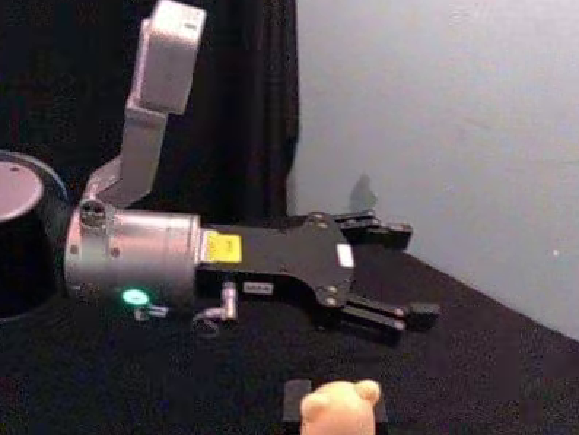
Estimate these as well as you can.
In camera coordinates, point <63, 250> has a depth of 13.2 inches.
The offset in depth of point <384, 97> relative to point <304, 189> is -9.6 inches.
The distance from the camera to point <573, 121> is 20.4 inches.
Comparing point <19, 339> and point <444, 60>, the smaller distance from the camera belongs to point <19, 339>.
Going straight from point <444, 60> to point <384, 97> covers 4.9 inches.
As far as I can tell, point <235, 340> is 20.6 inches from the camera.
